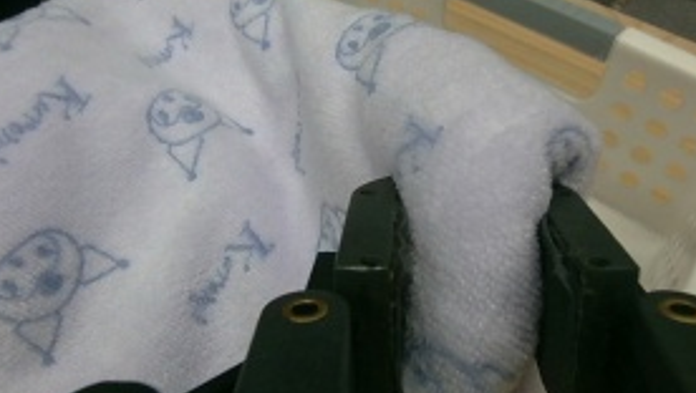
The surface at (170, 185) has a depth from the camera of fourteen centimetres.
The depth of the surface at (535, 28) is twenty-two centimetres.
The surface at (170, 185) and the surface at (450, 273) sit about eight centimetres from each other.
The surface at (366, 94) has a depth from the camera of twelve centimetres.
